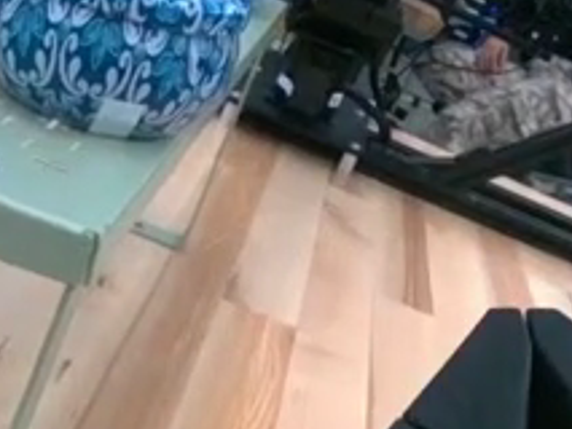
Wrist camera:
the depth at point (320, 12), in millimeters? 713 millimeters
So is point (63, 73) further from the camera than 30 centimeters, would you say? no
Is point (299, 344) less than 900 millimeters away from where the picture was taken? yes
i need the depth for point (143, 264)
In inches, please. 18.4 inches
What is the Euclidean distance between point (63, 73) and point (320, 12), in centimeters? 52.7 centimeters
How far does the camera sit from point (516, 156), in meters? 0.755 meters
